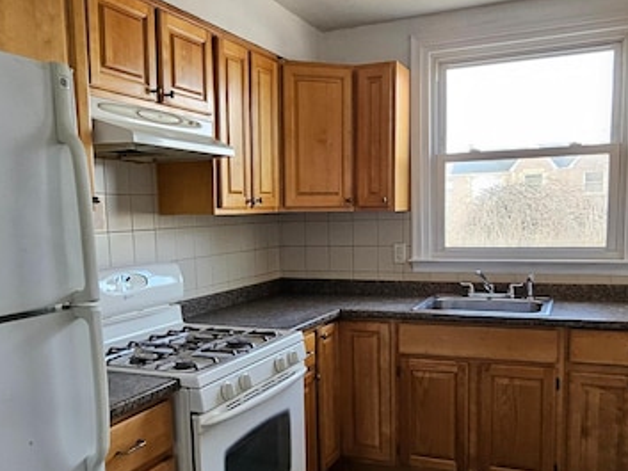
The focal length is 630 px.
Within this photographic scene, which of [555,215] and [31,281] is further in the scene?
[555,215]

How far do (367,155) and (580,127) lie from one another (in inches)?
42.7

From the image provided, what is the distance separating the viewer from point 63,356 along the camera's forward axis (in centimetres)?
122

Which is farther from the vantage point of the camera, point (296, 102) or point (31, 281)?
point (296, 102)

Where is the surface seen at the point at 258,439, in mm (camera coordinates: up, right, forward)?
(-733, -198, 2173)

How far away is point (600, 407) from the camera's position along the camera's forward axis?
2694 millimetres

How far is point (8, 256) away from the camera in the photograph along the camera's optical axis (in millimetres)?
1114

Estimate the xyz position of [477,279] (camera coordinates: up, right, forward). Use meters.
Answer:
(-0.25, 0.89, 3.43)

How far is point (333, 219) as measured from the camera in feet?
12.2

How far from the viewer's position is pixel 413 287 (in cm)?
355

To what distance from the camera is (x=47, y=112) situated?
4.00ft

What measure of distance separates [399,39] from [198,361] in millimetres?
2349

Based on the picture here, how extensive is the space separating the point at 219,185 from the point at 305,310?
2.56 ft

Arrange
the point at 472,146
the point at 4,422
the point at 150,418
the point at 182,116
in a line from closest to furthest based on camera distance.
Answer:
the point at 4,422 < the point at 150,418 < the point at 182,116 < the point at 472,146

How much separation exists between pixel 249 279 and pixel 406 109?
126cm

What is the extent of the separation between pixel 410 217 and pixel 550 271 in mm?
800

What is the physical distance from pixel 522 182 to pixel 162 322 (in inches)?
79.5

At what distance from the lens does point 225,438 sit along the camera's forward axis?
1.94 metres

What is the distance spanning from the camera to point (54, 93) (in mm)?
1236

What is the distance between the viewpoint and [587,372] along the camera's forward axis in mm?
2708

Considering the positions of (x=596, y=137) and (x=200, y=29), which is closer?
(x=200, y=29)

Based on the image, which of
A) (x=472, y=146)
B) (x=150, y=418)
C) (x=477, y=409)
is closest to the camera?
(x=150, y=418)

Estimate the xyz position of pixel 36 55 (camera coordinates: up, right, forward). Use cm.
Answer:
(50, -78, 180)
